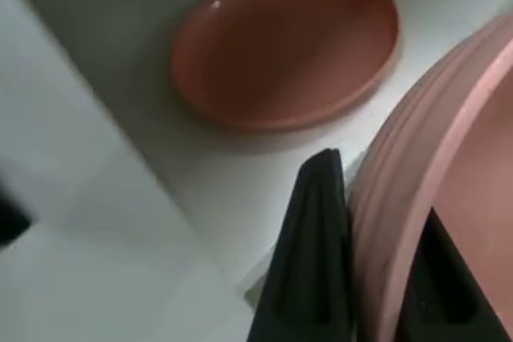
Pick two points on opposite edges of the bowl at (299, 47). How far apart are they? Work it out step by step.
Actual span ~ 17.0 cm
Opposite edges: (174, 47), (396, 47)
Span in pixels = 396 - 174 = 222 px
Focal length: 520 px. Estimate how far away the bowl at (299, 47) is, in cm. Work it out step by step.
Depth = focal length * actual span / span in pixels = 520 * 17.0 / 222 = 39.8 cm
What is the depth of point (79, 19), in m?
0.47
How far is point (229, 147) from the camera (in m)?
0.36
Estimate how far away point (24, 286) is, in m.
0.16
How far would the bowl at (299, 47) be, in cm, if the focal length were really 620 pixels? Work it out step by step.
Depth = focal length * actual span / span in pixels = 620 * 17.0 / 222 = 47.5 cm
